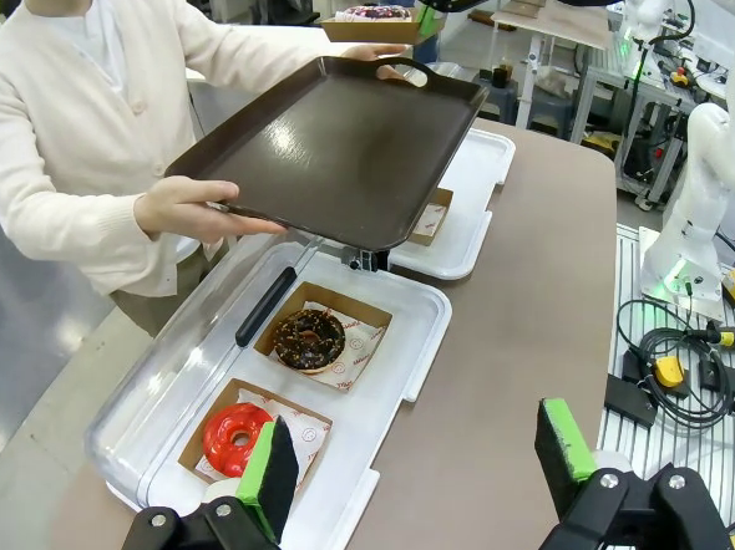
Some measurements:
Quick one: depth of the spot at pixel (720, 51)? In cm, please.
The spot at pixel (720, 51) sits about 157 cm away.
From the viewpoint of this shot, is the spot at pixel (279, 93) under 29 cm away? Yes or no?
No
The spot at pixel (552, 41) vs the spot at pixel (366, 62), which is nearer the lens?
That would be the spot at pixel (366, 62).
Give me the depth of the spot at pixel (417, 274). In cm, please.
It's 70 cm away.
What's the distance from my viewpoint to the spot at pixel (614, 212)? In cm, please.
82 cm or so.
